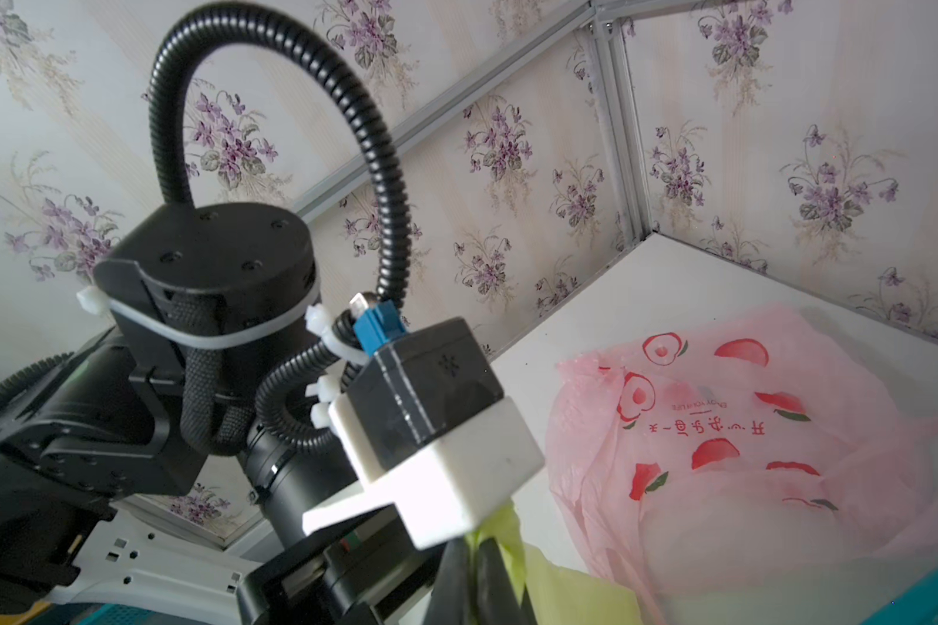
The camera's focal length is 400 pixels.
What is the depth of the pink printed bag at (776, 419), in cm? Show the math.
Actual size: about 27.8 cm
Opposite edges: (751, 315), (811, 564)
Apparent size = sqrt((811 - 751)^2 + (564 - 315)^2) = 256 px
Depth = focal length * actual size / apparent size = 400 * 27.8 / 256 = 43.4 cm
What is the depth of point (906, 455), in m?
0.39
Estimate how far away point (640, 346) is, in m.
0.57
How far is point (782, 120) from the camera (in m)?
0.49
